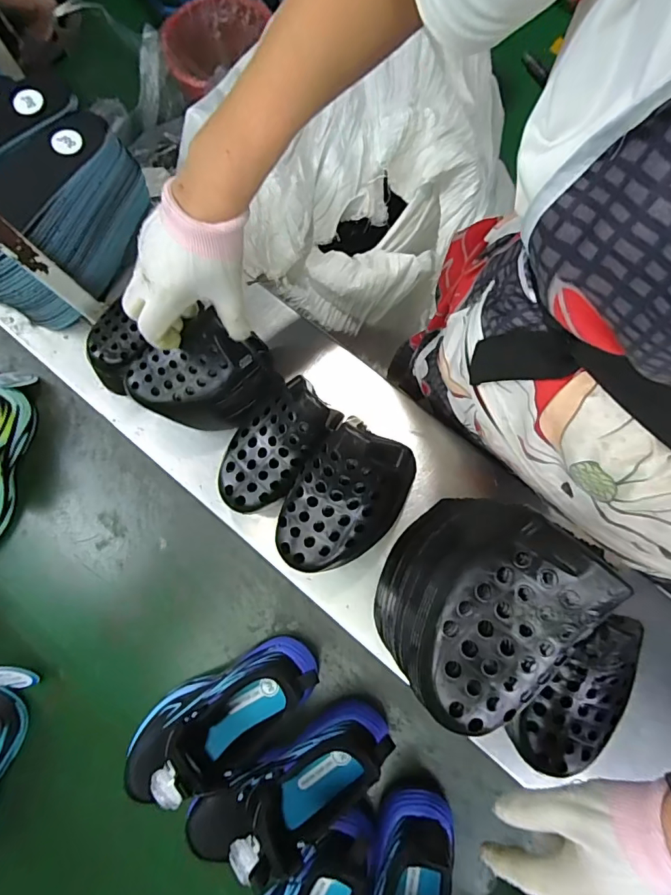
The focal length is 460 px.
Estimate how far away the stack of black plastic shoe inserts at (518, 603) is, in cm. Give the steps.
Edge pixels: (575, 538), (419, 701)
Physical size across the line of sight ≈ 17.5 cm
Size in the image = √((575 - 419)² + (701 - 538)²) = 226 px
Depth = focal length · physical size / size in the image = 460 · 17.5 / 226 = 35.6 cm
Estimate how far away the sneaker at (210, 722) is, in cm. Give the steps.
Edge pixels: (133, 800), (299, 637)
Physical size across the line of sight ≈ 21.0 cm
Size in the image = √((299 - 133)² + (800 - 637)²) = 233 px
Depth = focal length · physical size / size in the image = 460 · 21.0 / 233 = 41.5 cm
